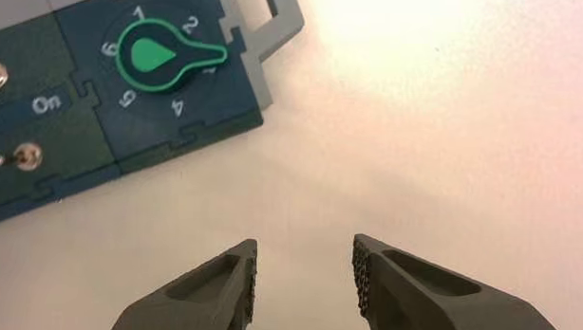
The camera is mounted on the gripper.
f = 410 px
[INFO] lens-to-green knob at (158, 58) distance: 24 cm.
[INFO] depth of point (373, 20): 35 cm.
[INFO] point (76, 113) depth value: 25 cm.
